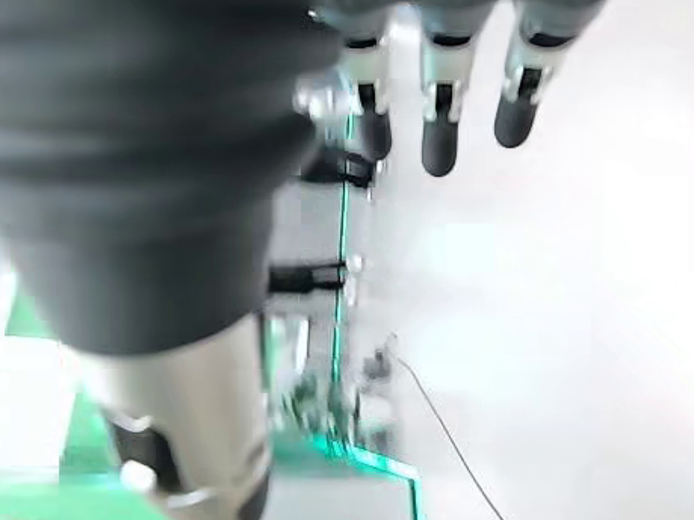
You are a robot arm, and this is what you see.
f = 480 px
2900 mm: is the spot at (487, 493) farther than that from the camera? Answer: no
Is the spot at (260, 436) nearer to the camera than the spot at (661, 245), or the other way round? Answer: the spot at (260, 436)
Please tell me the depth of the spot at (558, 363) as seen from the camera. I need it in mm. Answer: 1025 mm
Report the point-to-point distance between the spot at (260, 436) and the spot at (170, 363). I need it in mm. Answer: 37 mm
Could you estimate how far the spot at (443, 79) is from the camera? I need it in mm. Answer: 170 mm
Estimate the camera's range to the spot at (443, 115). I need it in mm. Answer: 177 mm
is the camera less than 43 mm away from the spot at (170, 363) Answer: no
